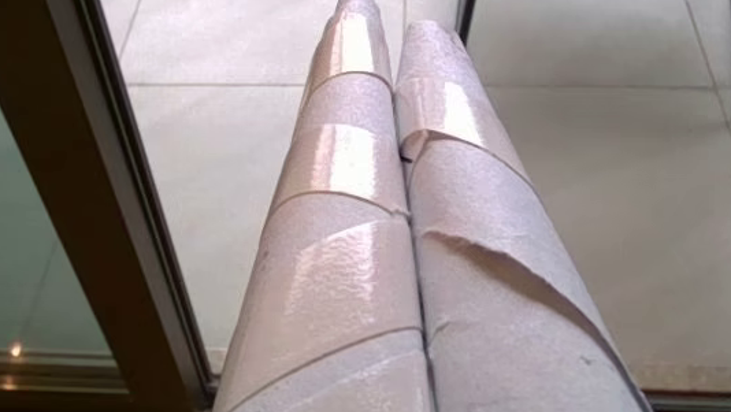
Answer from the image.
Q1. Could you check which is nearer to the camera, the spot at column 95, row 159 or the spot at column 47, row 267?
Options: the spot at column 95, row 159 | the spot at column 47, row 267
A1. the spot at column 95, row 159

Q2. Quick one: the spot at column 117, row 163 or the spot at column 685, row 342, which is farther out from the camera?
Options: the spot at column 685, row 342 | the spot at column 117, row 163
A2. the spot at column 685, row 342

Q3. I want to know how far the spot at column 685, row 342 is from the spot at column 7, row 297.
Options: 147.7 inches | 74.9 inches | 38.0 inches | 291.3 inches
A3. 38.0 inches

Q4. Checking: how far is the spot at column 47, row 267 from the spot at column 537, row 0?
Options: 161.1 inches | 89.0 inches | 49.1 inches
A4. 49.1 inches

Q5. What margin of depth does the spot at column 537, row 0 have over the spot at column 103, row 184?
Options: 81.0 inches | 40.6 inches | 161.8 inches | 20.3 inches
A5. 40.6 inches

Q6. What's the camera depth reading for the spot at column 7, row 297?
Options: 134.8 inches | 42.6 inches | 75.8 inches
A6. 42.6 inches

